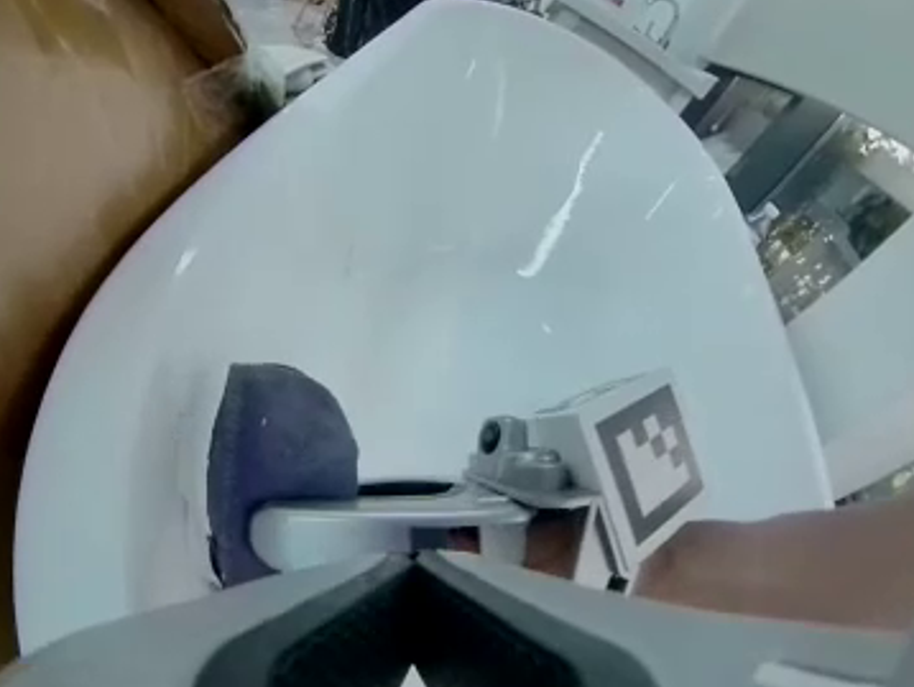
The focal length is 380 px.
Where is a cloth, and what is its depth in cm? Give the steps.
Pixel: (277, 453)
Edges: (208, 475), (356, 475)
Size in the image = 356 - 208 = 148 px
Physical size ≈ 6.2 cm
Depth = focal length · physical size / size in the image = 380 · 6.2 / 148 = 15.9 cm
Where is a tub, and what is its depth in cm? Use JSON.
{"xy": [442, 238], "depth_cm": 84.9}
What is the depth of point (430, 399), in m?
0.664
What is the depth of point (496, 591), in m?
0.081
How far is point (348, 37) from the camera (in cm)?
187.0
